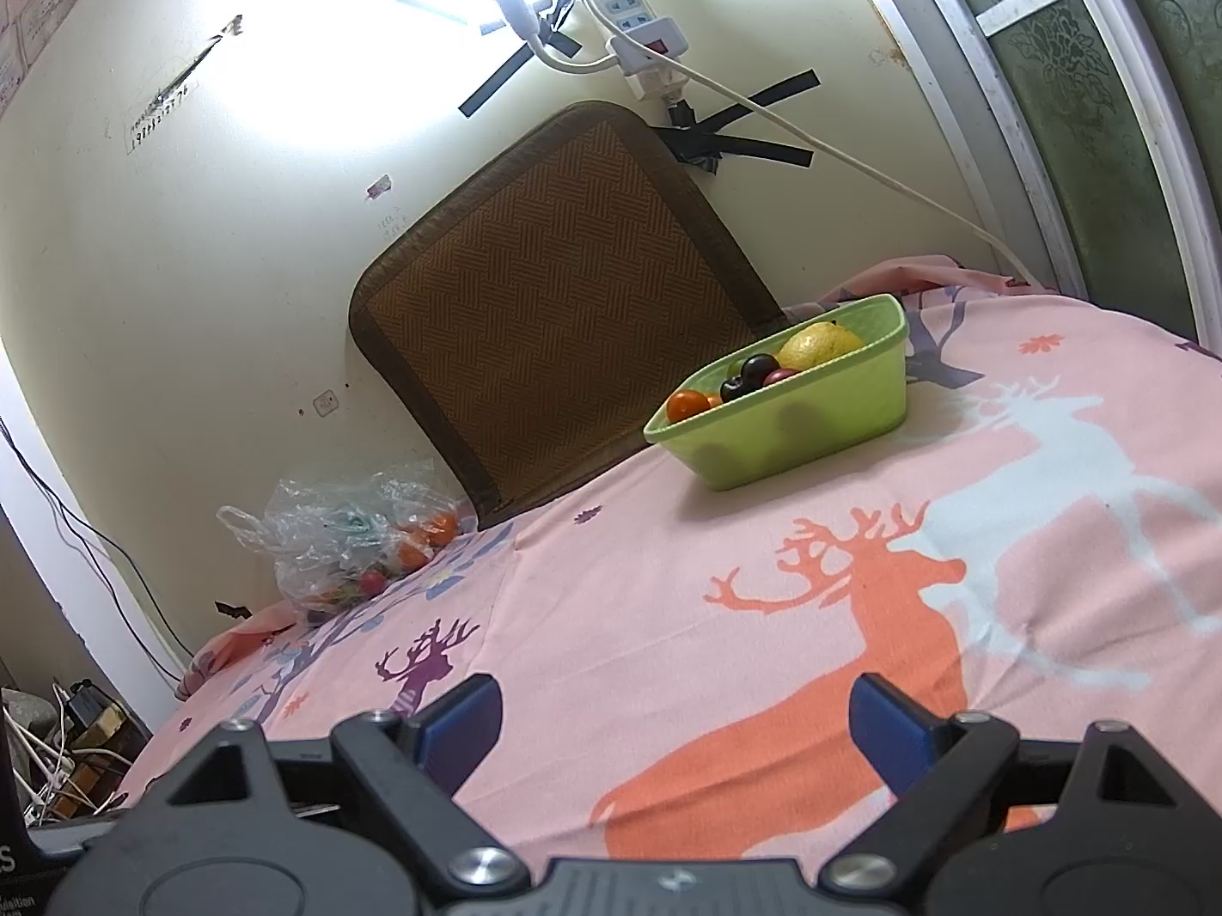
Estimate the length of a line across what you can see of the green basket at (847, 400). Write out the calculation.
Physical span ≈ 15.0 cm
Edge pixels: (671, 452), (908, 349)
Span in pixels = √((908 − 671)² + (452 − 349)²) = 258 px
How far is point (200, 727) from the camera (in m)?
0.553
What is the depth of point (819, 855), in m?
0.159
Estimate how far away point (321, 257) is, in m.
0.599
